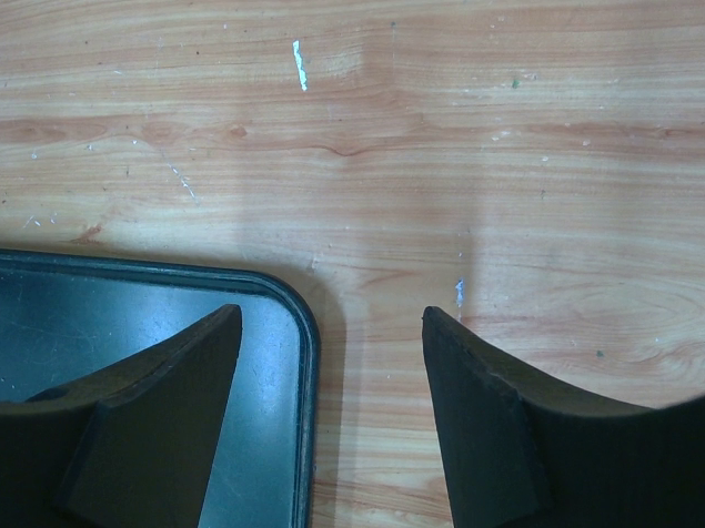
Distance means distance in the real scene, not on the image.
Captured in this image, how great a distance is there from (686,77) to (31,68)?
0.346 m

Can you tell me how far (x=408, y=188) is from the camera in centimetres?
21.7

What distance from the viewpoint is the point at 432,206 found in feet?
0.707

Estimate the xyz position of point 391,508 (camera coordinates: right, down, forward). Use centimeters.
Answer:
(2.1, 13.1, 23.0)

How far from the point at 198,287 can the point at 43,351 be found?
11.5 centimetres

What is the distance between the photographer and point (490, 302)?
0.701 ft

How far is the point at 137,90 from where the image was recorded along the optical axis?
0.240 meters

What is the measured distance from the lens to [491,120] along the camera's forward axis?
0.208 meters

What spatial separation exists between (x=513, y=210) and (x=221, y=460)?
209 millimetres

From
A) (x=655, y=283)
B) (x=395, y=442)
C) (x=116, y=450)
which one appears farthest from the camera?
(x=395, y=442)

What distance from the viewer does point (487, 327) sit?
21.5cm

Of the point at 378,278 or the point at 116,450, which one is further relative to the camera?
the point at 378,278

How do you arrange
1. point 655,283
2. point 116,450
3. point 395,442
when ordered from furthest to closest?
point 395,442 → point 655,283 → point 116,450

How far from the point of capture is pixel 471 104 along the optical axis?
0.685 feet

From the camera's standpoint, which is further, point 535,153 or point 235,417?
point 235,417

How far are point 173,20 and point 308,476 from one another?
0.823 feet

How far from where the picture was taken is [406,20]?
0.211 m

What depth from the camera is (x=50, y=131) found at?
252mm

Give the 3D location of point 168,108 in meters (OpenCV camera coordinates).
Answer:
(-0.103, -0.087, 0.237)

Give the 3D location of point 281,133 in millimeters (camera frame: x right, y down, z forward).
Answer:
(-37, -69, 227)

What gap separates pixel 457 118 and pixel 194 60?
0.145 m

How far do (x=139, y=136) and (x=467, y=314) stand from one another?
205 mm

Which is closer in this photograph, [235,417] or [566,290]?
[566,290]
